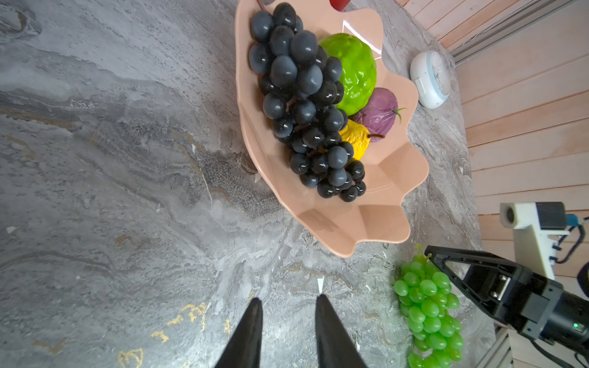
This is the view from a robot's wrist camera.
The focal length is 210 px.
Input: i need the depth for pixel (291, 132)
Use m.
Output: Roughly 0.184 m.
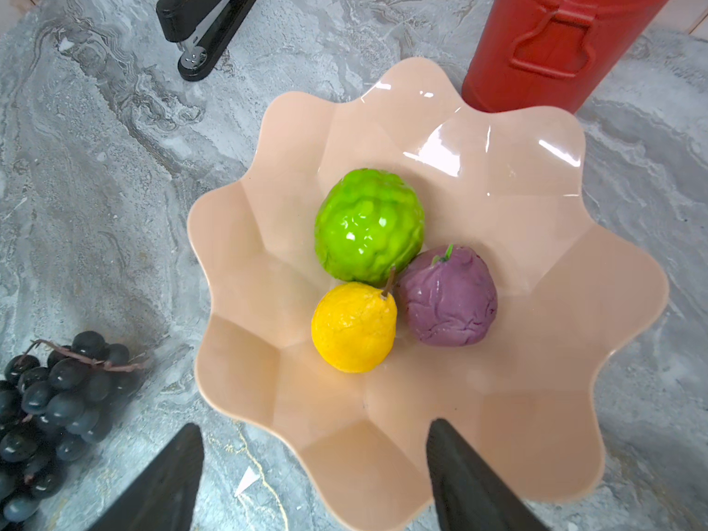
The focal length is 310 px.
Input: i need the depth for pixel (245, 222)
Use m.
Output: Roughly 0.209 m.
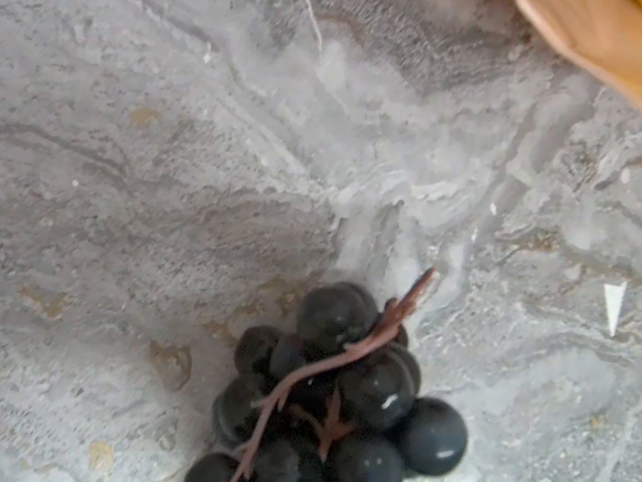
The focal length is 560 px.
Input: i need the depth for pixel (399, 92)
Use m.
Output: Roughly 0.202 m.
